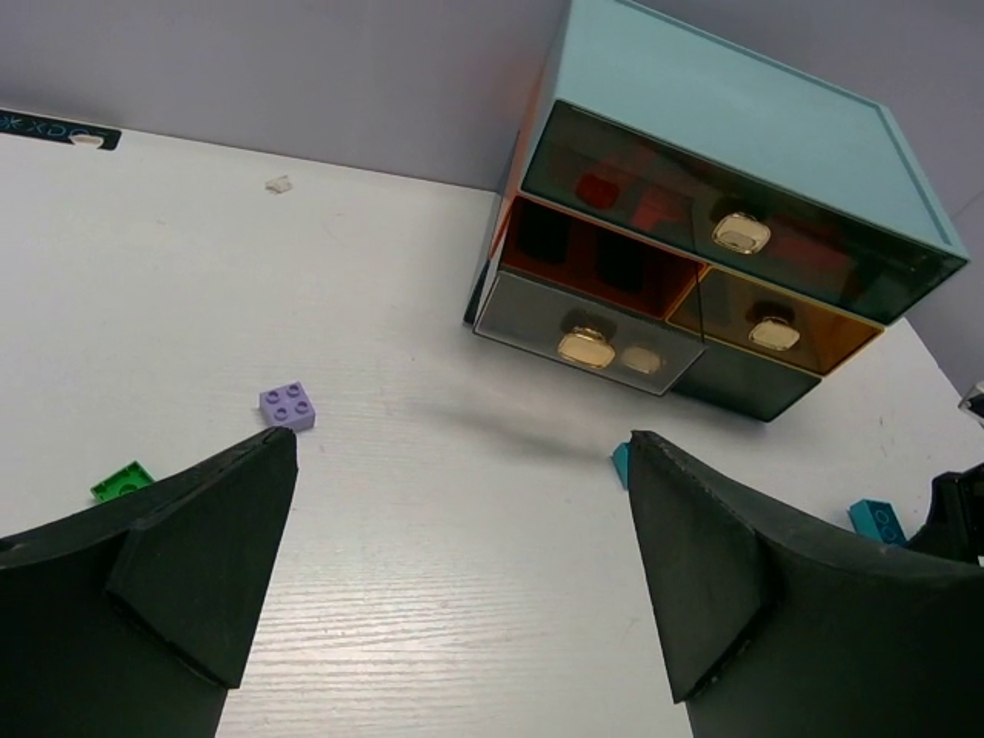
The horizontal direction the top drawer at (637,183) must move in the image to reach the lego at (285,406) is left.
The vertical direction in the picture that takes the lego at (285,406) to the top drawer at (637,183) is up.
